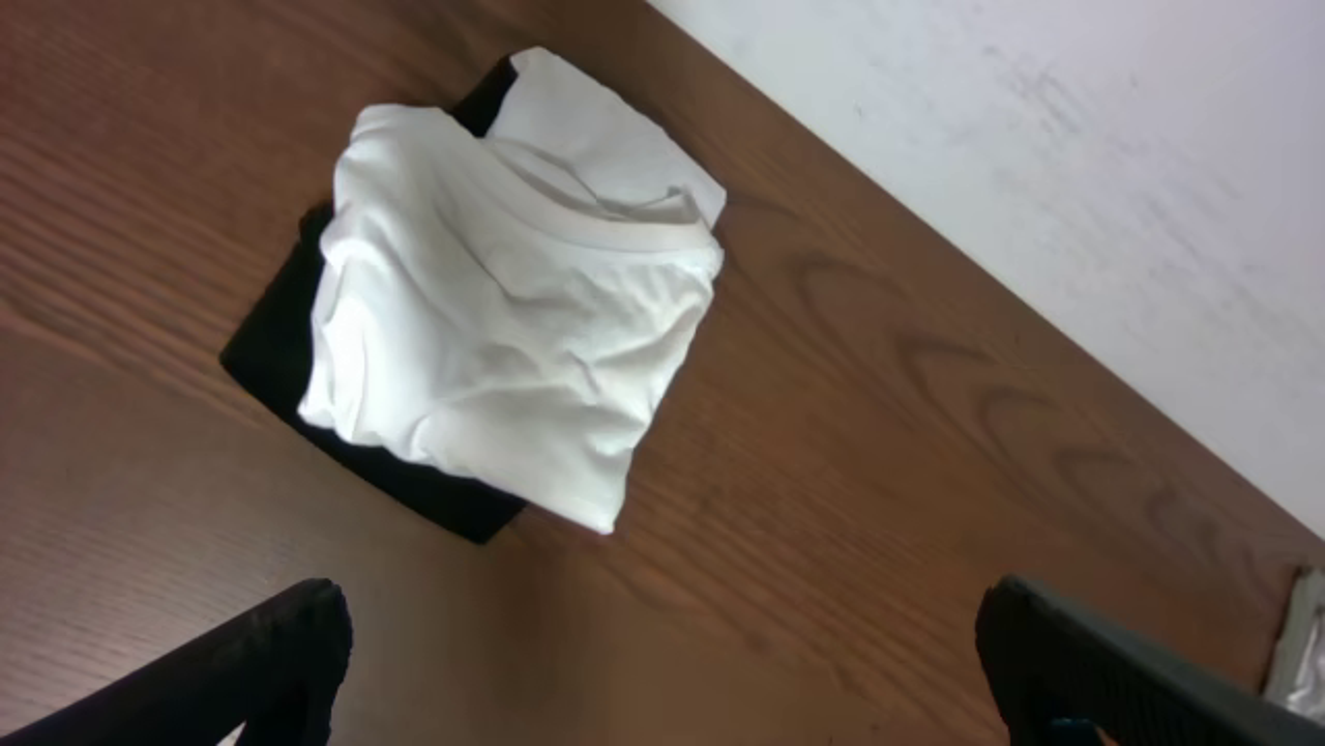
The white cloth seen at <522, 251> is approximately 18.1 cm in width.
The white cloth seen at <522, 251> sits 32.7 cm from the camera.
